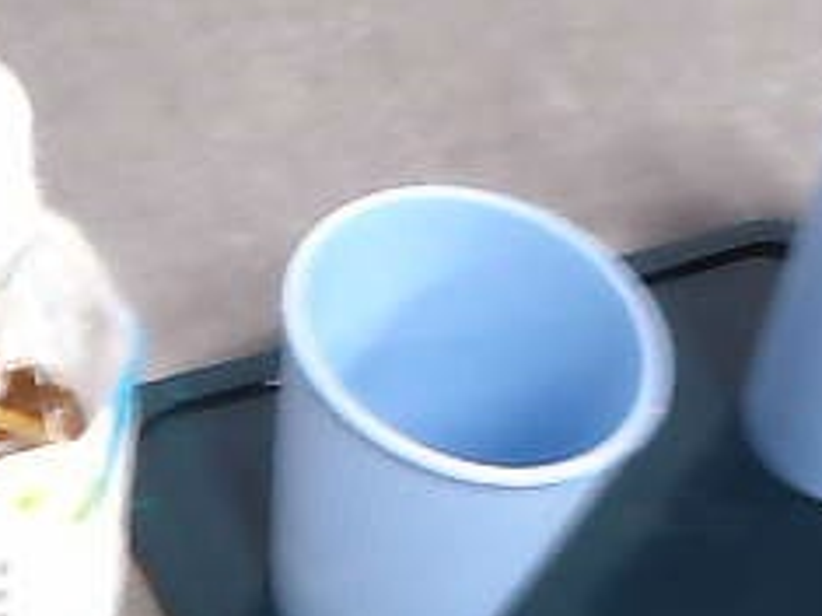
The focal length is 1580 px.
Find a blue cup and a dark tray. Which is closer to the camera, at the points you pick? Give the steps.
Blue cup: at (473, 348), depth ~ 39.0 cm
Dark tray: at (715, 610), depth ~ 44.6 cm
Depths: 39.0 < 44.6
Answer: blue cup
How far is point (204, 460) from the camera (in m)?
0.438
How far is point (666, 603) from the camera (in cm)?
44.4
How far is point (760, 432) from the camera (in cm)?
48.2
